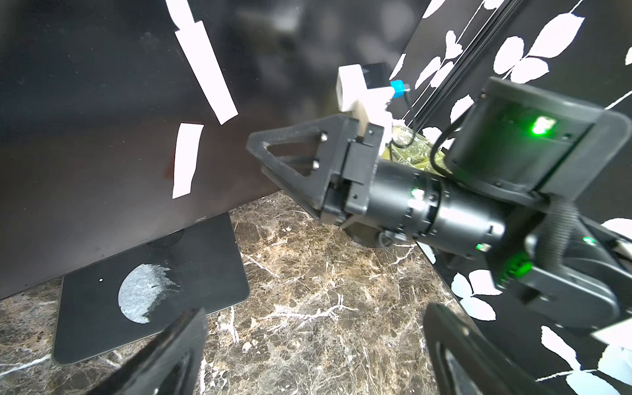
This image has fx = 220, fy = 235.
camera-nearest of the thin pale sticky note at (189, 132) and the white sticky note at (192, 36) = white sticky note
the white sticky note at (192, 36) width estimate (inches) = 0.8
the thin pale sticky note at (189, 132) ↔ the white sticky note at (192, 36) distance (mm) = 73
